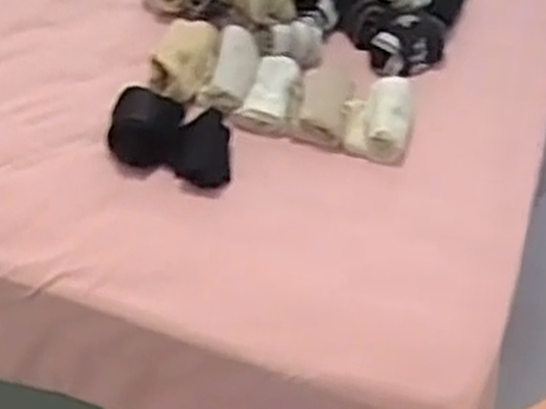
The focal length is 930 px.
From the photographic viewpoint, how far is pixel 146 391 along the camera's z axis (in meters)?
1.03

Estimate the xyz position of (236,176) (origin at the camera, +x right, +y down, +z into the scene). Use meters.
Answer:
(-0.041, -0.031, 1.023)

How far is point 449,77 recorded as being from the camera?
1151 mm

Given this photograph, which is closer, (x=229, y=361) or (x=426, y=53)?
(x=229, y=361)

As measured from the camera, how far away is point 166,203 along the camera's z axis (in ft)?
3.28

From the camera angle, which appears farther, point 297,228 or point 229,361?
point 297,228

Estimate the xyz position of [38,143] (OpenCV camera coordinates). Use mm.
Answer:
(-271, -71, 1051)

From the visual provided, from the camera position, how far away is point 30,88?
1.14 m

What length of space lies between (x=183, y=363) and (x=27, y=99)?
377 millimetres

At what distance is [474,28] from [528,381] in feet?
3.78

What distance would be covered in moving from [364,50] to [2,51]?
17.86 inches

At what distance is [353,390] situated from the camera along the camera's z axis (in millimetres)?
905

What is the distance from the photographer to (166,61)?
1.06m

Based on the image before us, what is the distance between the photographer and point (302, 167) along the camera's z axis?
3.440ft

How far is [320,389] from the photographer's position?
91.3 centimetres

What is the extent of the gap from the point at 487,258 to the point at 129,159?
405mm

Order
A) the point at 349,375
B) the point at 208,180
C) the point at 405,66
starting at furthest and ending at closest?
the point at 405,66
the point at 208,180
the point at 349,375

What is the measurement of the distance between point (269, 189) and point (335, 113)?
113 mm

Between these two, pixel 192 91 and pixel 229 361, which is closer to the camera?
pixel 229 361

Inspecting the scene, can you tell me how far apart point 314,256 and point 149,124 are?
233 millimetres

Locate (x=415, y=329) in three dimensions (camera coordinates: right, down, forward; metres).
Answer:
(0.146, 0.128, 0.971)

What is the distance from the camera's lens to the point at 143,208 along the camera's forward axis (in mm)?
994

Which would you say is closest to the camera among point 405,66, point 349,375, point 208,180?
point 349,375
